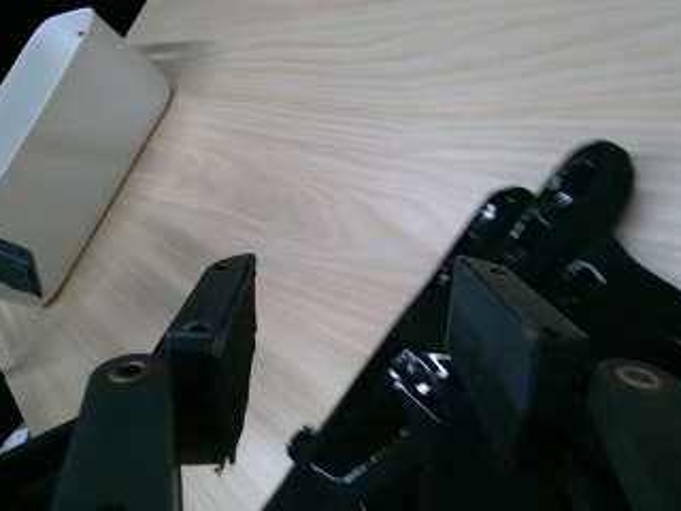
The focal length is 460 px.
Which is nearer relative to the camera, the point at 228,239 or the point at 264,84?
the point at 228,239

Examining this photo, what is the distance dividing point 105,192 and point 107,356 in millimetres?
165

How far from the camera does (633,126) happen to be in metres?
0.19

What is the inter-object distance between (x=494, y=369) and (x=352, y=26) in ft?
0.99

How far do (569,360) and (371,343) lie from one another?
15.1cm

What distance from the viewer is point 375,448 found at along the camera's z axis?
18.6cm

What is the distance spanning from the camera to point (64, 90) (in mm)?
364

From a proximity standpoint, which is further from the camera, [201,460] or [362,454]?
[362,454]

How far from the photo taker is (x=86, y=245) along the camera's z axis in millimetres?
427

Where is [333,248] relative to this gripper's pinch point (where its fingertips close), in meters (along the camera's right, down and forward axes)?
(-0.005, -0.013, 0.142)

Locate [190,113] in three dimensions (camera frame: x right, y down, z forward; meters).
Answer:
(-0.137, -0.129, 0.412)

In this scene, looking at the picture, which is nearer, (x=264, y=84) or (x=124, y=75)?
(x=264, y=84)

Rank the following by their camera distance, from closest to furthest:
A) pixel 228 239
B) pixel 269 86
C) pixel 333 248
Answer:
pixel 333 248, pixel 228 239, pixel 269 86

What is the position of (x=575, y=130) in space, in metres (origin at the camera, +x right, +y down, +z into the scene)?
(0.100, -0.053, 0.205)

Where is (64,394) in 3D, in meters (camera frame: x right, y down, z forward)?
(-0.218, 0.110, 0.348)

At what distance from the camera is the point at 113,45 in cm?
38.9

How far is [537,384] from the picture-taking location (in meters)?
0.07

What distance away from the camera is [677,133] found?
0.597 ft

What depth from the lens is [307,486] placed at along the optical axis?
0.19m

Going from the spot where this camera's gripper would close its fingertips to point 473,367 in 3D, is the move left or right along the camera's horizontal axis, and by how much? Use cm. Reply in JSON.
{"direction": "right", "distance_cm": 2.5}

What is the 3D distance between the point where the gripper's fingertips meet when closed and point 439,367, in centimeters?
8.7

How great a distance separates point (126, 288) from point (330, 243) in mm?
197

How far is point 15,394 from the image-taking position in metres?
0.39

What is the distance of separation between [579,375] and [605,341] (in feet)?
0.33

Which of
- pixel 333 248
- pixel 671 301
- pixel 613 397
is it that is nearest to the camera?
pixel 613 397

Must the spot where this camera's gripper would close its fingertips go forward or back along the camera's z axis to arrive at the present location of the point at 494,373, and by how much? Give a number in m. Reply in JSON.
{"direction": "back", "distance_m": 0.029}

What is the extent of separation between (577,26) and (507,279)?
19.1 centimetres
